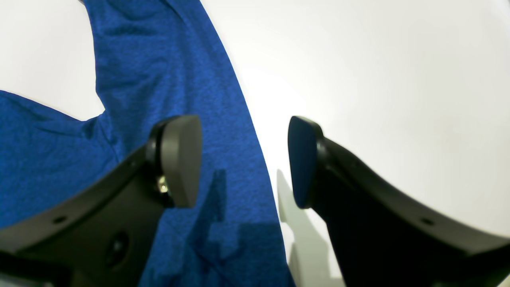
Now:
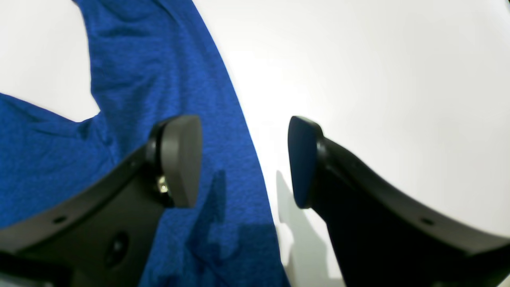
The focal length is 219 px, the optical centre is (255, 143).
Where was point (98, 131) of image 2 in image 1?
[103, 130]
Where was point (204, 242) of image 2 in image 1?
[207, 242]
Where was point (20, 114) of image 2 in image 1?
[25, 113]
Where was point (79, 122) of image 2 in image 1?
[84, 120]
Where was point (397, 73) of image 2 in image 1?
[404, 73]
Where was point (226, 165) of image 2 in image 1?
[231, 165]
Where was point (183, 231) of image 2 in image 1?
[188, 231]
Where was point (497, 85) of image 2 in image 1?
[505, 86]
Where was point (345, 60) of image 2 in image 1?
[351, 60]
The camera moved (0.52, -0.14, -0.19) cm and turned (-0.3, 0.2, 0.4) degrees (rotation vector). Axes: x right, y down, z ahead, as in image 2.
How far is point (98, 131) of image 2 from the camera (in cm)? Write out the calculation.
In image 1: (103, 130)
Lens distortion: small
With the camera's turn undone = (103, 130) rotated by (0.3, -0.2, -0.4) degrees = (102, 130)
Disparity in x = 102 - 98 = 4 px, too small to triangulate
Estimated depth ≈ 24.4 cm
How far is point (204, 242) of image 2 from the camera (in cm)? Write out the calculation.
In image 1: (207, 242)
Lens distortion: small
With the camera's turn undone = (207, 242) rotated by (0.3, -0.2, -0.4) degrees = (207, 241)
Disparity in x = 207 - 204 = 3 px, too small to triangulate
Estimated depth ≈ 21.3 cm
